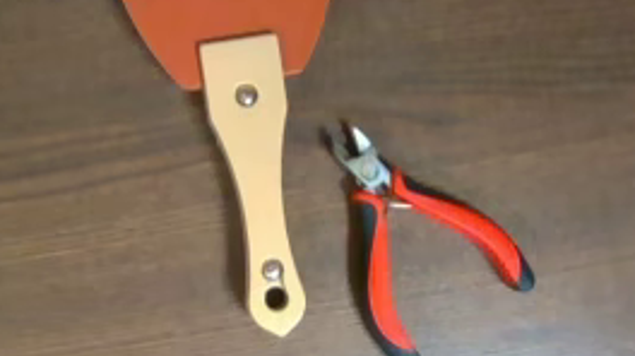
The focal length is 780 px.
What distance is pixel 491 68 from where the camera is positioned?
383 mm

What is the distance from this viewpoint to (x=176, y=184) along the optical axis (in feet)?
1.14

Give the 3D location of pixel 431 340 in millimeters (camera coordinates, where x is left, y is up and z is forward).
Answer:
(-51, -75, 370)

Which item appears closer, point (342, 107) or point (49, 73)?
point (49, 73)

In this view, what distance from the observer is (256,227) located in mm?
340

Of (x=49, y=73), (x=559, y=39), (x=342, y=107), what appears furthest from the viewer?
(x=559, y=39)

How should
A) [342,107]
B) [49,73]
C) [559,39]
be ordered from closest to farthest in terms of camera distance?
[49,73] → [342,107] → [559,39]

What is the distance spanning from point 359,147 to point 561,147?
0.10m

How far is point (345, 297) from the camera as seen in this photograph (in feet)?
1.19

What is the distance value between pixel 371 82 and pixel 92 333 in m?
0.17

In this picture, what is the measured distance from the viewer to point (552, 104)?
1.273 feet

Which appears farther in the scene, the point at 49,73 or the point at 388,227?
the point at 388,227

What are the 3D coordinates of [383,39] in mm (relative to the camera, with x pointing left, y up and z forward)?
(-28, 62, 373)

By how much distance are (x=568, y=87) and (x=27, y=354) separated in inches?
10.86

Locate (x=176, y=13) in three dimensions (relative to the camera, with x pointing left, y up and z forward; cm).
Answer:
(6.1, 7.1, 33.9)

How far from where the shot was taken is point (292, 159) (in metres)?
0.36

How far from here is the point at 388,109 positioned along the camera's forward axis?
0.37m

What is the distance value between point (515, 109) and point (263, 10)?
0.13 m

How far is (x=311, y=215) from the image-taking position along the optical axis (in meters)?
0.36

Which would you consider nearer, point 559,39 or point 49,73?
point 49,73

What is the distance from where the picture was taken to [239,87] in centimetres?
34.2

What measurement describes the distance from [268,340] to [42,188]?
0.12 metres

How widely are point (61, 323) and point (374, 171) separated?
15.5 cm
